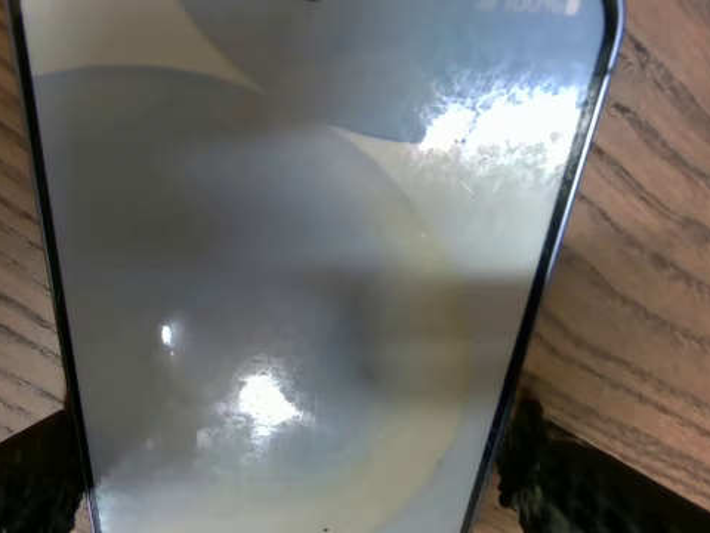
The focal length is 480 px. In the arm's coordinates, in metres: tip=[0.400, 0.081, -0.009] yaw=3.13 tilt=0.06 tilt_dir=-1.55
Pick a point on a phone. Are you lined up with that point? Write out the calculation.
Phone: pixel (303, 222)
Where the gripper would land: (299, 437)
Error right in the image ≈ 0.000 m
Error up in the image ≈ 0.045 m
Image right, in the arm's axes = (cos(yaw), sin(yaw)) = (cos(3.13), sin(3.13)) = (-1.000, 0.012)
Image up, in the arm's axes = (-sin(yaw), cos(yaw)) = (-0.012, -1.000)
Move = error right × image right + error up × image up = 0.000 × (-1.000, 0.012) + 0.045 × (-0.012, -1.000) = (-0.001, -0.045) m
Goal = tip + move = (0.400, 0.081) + (-0.001, -0.045) = (0.399, 0.036) m
Distance to move = √((-0.001)² + (-0.045)²) = 0.045 m
Lined up (within 0.02 m)? 0.045 ≥ 0.02, so no
